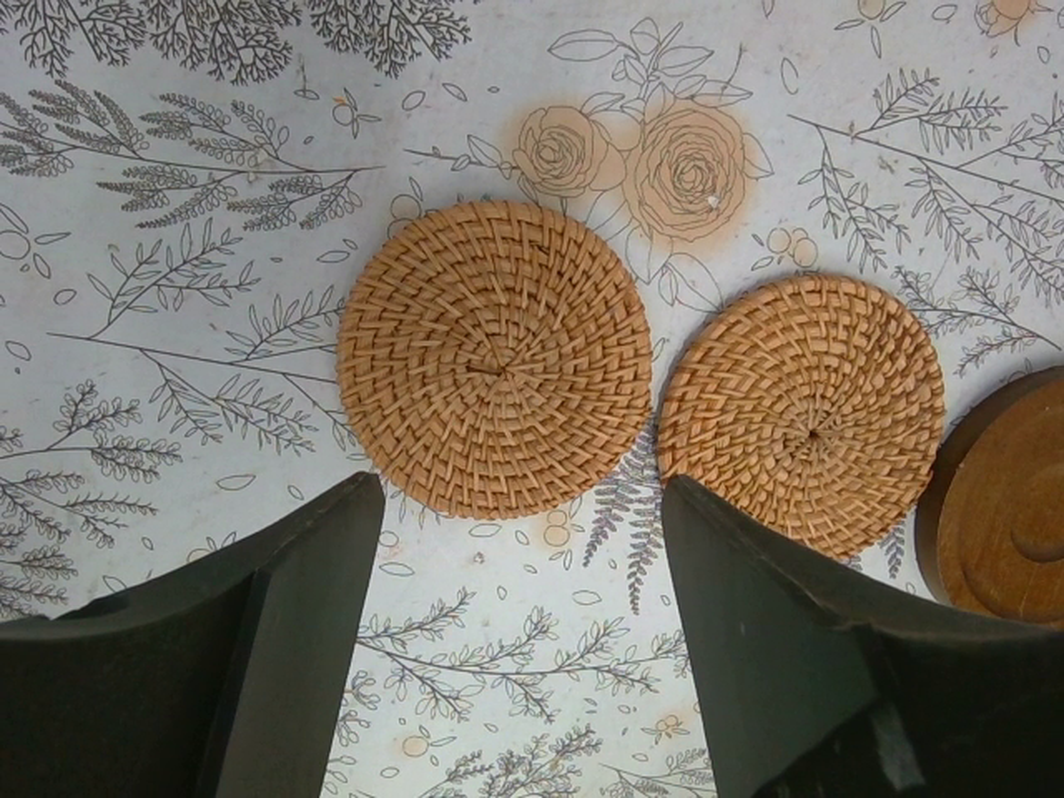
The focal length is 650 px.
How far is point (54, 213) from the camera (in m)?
0.175
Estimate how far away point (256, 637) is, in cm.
8.3
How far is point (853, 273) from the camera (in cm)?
21.6
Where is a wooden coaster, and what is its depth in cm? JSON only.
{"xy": [991, 506], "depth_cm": 23.6}
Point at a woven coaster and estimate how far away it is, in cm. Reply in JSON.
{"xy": [492, 369], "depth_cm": 19.7}
